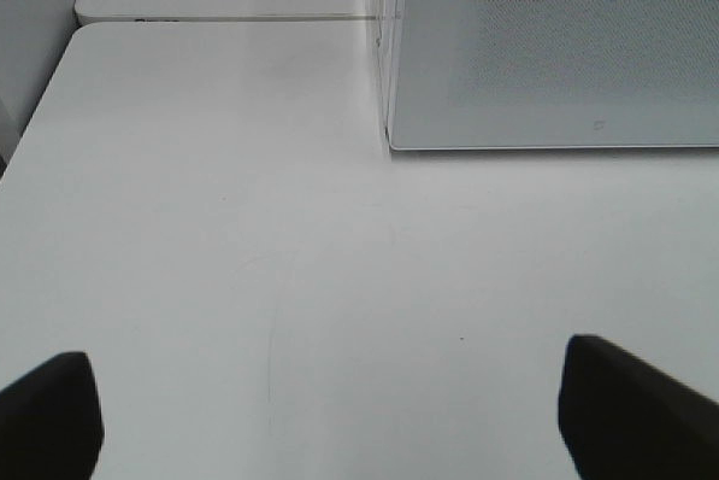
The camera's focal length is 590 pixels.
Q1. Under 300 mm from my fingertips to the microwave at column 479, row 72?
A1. nope

